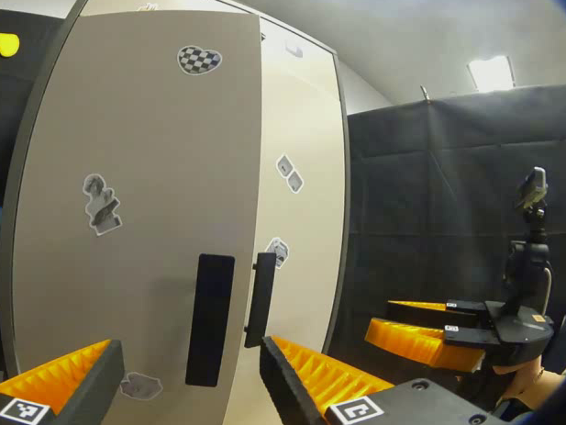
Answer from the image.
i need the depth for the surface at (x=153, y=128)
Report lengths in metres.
I'd say 0.266 m.
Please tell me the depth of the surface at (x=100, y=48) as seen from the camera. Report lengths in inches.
The camera is 10.3 in from the surface at (x=100, y=48).
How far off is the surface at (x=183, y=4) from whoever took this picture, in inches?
Depth: 14.9 in.
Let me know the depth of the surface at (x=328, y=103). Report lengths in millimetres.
Roughly 579 mm from the viewpoint.
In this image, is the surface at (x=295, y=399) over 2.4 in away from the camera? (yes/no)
Yes
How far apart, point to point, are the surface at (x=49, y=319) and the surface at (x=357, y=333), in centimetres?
Approximately 137.7 cm.
